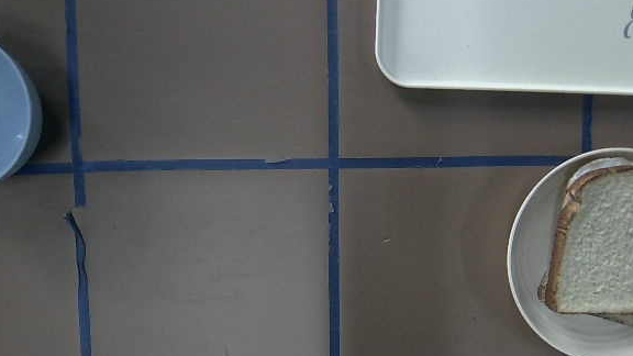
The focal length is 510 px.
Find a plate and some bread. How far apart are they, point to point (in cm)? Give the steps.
Plate: pixel (590, 338), depth ≈ 48.6 cm
Bread: pixel (618, 229), depth ≈ 44.3 cm
Offset across the image ≈ 10.5 cm
Depth offset = 48.6 - 44.3 = 4.3 cm
Straight-line distance = sqrt(offset across the image^2 + depth offset^2) = sqrt(10.5^2 + 4.3^2) = 11.3 cm
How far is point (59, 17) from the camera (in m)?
0.466
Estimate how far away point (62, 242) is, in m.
0.483
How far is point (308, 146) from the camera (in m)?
0.479
